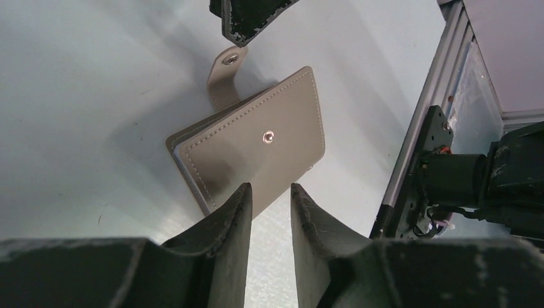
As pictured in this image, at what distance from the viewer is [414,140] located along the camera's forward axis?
0.34m

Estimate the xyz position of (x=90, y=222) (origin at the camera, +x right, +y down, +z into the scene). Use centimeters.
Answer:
(-9.5, 3.5, 14.2)

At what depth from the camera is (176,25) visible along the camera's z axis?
0.17 metres

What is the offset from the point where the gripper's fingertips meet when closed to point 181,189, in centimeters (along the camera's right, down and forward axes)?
(-5.5, 0.4, 2.2)

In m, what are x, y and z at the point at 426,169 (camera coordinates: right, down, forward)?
(0.183, 0.017, 0.328)

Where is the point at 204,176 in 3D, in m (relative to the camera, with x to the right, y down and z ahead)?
(-0.036, 0.011, 0.144)

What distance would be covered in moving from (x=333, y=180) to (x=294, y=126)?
9.7 centimetres

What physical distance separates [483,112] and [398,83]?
0.29 metres

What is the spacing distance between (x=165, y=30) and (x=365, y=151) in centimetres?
21.6

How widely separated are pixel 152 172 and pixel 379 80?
255 mm

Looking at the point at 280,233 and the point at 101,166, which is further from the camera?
the point at 280,233

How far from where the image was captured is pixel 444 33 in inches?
16.58

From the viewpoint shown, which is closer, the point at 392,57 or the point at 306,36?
the point at 306,36

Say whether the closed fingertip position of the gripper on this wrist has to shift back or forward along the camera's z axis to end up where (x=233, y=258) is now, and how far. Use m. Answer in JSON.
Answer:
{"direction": "back", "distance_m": 0.073}

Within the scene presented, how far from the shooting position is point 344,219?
26.7 centimetres

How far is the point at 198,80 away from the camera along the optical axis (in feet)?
0.58

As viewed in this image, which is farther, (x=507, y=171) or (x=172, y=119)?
(x=507, y=171)

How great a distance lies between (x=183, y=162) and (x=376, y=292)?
4.52 inches

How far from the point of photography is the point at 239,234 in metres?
0.09

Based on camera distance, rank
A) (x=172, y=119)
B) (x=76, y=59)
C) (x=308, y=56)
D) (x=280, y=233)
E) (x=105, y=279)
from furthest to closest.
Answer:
(x=308, y=56) → (x=280, y=233) → (x=172, y=119) → (x=76, y=59) → (x=105, y=279)

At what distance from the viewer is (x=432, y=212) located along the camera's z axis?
343mm

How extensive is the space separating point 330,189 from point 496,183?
16.3 centimetres

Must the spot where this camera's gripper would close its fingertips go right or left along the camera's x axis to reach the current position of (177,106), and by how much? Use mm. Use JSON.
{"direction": "left", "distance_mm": 58}

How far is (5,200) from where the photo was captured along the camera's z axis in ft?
0.40

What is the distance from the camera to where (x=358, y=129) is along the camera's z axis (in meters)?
0.28

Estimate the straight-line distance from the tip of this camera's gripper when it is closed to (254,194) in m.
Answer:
0.03

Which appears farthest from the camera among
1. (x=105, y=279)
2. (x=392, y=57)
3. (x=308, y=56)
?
(x=392, y=57)
